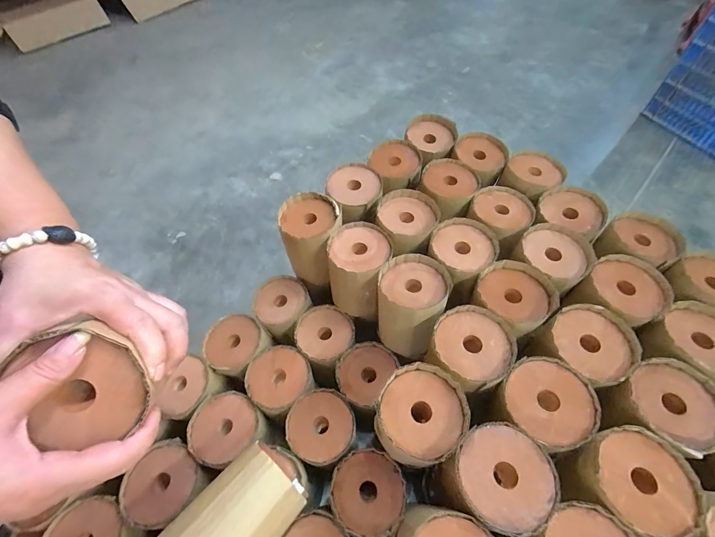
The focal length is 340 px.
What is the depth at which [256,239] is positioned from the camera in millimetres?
974

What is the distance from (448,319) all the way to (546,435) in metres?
0.140

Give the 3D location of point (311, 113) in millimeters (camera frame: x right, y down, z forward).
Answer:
(-186, -625, 1380)

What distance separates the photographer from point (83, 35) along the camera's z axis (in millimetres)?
1763

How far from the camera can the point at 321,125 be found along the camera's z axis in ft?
4.389

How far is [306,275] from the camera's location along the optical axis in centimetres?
51.6

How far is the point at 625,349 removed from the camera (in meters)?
0.359

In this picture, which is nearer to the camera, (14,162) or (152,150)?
(14,162)

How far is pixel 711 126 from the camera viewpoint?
43.87 inches

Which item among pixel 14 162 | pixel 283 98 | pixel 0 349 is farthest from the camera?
pixel 283 98

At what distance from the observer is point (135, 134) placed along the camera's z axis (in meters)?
1.362

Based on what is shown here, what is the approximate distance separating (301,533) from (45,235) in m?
0.370

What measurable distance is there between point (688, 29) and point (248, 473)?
2.243 metres

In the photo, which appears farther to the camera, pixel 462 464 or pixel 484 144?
pixel 484 144

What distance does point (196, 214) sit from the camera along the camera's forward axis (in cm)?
108.5

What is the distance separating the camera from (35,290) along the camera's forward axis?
22.2 cm

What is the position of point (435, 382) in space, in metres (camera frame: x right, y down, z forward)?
(0.080, 0.117, 0.351)

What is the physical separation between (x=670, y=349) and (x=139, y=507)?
59.6cm

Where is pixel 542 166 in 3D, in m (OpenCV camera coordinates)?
(0.276, -0.152, 0.508)

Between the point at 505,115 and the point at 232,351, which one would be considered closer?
the point at 232,351

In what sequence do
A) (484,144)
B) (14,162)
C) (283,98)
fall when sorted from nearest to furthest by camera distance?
(14,162), (484,144), (283,98)

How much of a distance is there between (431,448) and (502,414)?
3.03 inches

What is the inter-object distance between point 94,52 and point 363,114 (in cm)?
142.9
